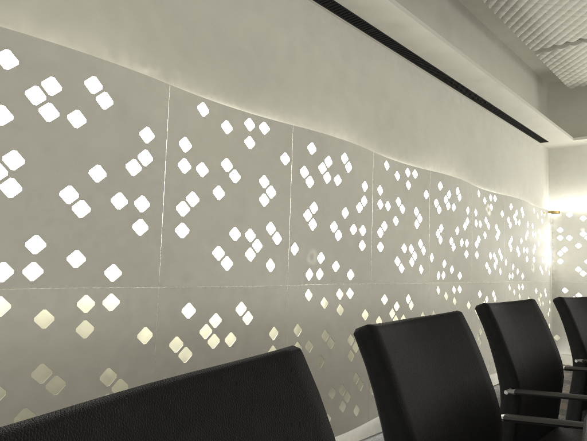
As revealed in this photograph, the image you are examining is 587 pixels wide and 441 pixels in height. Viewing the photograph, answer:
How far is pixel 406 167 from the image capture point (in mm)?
2802

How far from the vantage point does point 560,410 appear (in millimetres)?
3108

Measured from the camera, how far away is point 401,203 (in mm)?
2725

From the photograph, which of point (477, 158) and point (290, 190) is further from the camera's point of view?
point (477, 158)

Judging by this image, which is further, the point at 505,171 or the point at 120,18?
the point at 505,171

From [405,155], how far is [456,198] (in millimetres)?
539

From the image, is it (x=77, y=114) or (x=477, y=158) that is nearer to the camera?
(x=77, y=114)

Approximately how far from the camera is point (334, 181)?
2267 mm

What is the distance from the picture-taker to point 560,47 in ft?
12.4

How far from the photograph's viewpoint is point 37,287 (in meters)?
1.35

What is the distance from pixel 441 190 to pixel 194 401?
9.25ft

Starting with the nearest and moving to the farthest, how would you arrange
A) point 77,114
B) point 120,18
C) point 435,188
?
point 77,114
point 120,18
point 435,188

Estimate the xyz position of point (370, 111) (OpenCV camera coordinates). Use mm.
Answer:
(395, -564, 2624)

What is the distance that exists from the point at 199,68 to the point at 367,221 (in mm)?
1104

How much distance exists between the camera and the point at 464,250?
130 inches

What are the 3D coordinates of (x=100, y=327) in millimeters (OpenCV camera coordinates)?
(-556, 307, 1460)

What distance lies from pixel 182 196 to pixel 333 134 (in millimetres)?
968

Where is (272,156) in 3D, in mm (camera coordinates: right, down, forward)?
(-82, -252, 2003)

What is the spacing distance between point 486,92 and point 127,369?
290cm

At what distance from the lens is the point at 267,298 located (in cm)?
193

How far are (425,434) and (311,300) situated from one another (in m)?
1.38

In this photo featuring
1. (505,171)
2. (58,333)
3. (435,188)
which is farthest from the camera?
(505,171)

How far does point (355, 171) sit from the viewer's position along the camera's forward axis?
7.82ft
